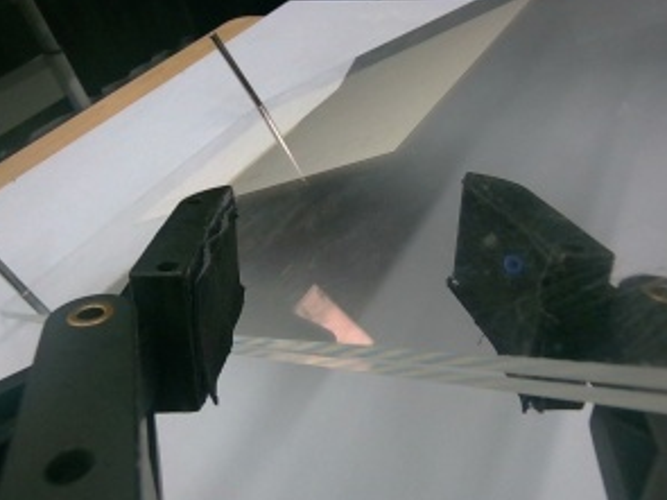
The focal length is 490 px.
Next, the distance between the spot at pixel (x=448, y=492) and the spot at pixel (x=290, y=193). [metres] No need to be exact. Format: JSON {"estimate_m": 0.19}
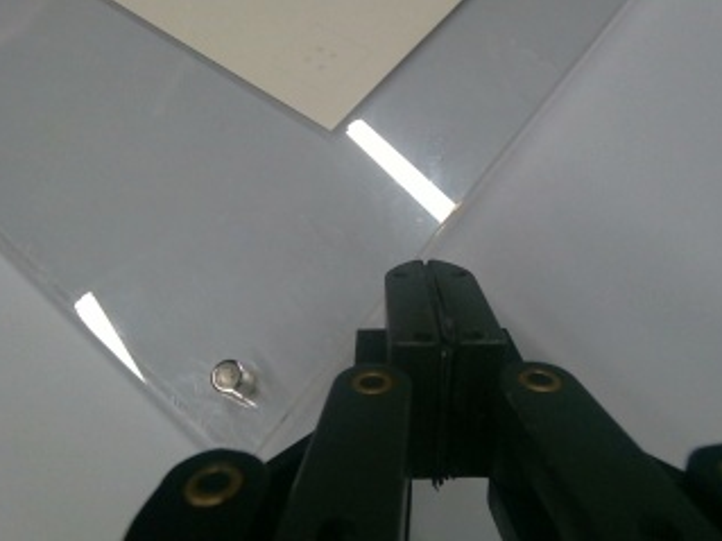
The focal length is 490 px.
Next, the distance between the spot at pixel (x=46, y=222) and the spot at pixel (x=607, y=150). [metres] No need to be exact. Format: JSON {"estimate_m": 0.17}
